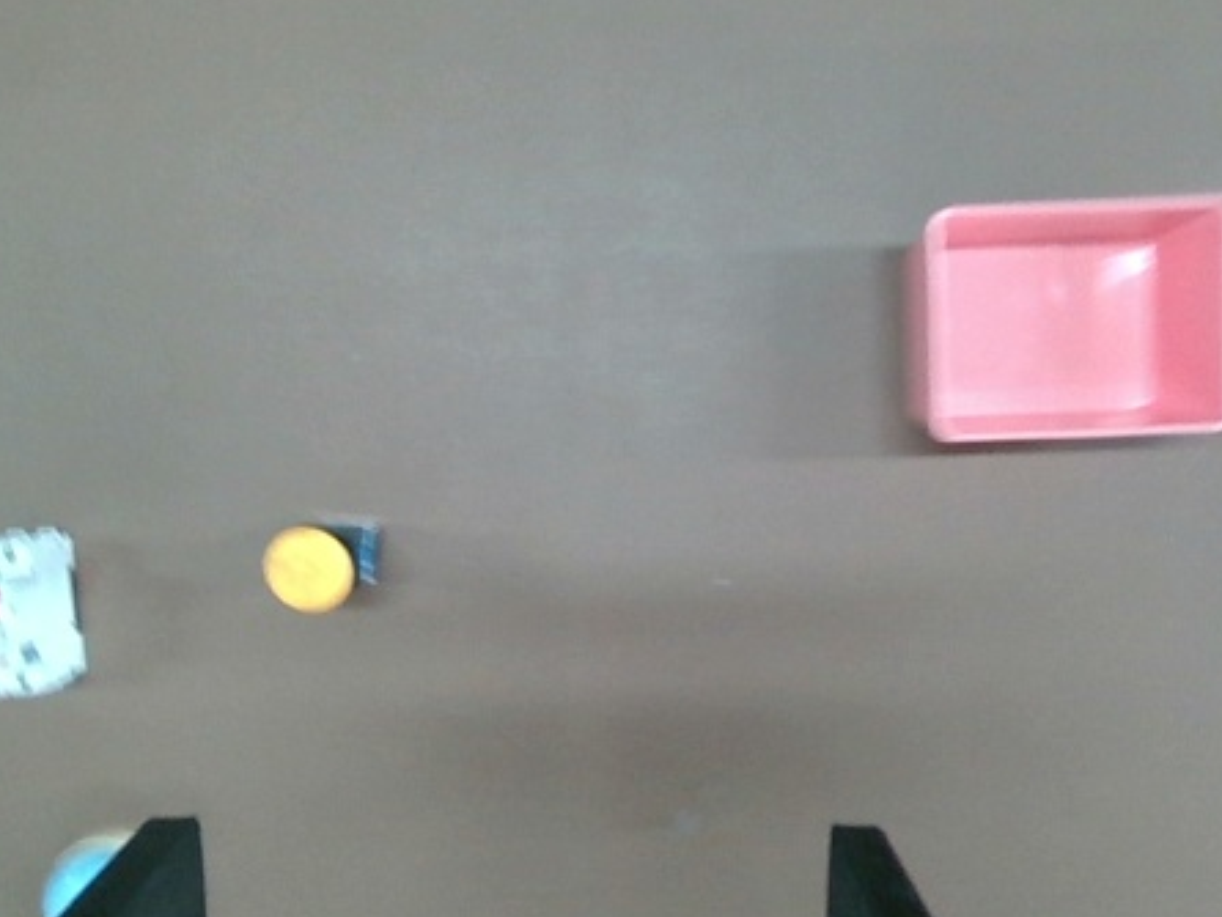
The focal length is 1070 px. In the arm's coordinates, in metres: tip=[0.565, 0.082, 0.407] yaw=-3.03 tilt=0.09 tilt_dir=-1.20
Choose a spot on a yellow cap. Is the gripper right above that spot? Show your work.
Yellow cap: at (306, 564)
Going straight down, the gripper lands at: (589, 556)
Error right in the picture ~ -0.131 m
Error up in the picture ~ 0.008 m
Picture right, in the arm's axes = (cos(yaw), sin(yaw)) = (cos(-3.03), sin(-3.03)) = (-0.994, -0.111)
Picture up, in the arm's axes = (-sin(yaw), cos(yaw)) = (0.111, -0.994)
Move = error right * picture right + error up * picture up = -0.131 * (-0.994, -0.111) + 0.008 * (0.111, -0.994) = (0.131, 0.007) m
Goal = tip + move = (0.565, 0.082) + (0.131, 0.007) = (0.696, 0.089) m
Distance to move = sqrt(0.131**2 + 0.007**2) = 0.131 m
Lined up (within 0.02 m)? 0.131 >= 0.02, so no
